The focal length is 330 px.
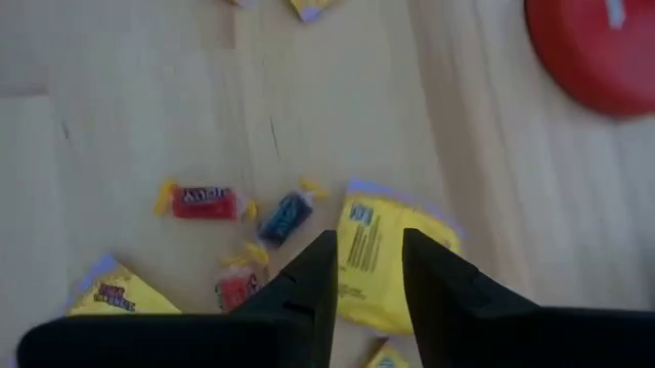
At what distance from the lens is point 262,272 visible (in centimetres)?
17.2

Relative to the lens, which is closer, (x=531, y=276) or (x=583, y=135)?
(x=531, y=276)

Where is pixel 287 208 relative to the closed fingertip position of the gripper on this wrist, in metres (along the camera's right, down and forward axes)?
(-0.033, -0.007, 0.063)

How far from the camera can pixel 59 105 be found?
163 millimetres

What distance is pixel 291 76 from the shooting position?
7.53 inches

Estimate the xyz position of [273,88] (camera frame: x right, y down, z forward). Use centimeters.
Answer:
(-3.2, -5.5, 18.8)

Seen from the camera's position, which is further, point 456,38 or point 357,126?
point 456,38

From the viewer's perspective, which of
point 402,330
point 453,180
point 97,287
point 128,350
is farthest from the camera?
point 453,180

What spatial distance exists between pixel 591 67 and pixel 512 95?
4.8cm

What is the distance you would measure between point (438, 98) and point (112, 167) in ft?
0.623

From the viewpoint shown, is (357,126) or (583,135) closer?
(357,126)

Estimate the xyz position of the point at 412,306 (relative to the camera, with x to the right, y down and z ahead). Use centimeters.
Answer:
(2.2, 3.2, 8.9)

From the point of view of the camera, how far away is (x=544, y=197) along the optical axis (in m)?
0.221

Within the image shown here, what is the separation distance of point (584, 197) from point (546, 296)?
0.247ft

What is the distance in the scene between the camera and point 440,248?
0.286 ft

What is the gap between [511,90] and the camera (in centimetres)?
22.5

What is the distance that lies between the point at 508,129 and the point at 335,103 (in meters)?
0.119

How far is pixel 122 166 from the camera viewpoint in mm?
167

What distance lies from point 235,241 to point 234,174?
3.6 centimetres

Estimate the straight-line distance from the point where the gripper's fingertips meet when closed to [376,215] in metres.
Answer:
0.075

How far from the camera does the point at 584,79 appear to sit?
0.711ft

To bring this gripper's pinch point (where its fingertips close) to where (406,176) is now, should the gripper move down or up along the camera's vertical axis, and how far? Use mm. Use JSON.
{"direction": "up", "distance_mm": 24}

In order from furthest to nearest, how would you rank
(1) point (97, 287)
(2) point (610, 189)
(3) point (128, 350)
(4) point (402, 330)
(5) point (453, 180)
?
1. (2) point (610, 189)
2. (5) point (453, 180)
3. (4) point (402, 330)
4. (1) point (97, 287)
5. (3) point (128, 350)

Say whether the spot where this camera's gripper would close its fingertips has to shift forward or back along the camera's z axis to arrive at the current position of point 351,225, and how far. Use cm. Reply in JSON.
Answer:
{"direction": "forward", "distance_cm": 6.8}

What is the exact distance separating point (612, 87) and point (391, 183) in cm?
16.0

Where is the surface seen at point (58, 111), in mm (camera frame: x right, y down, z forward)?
(-134, -37, 163)

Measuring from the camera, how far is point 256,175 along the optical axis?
0.181 m
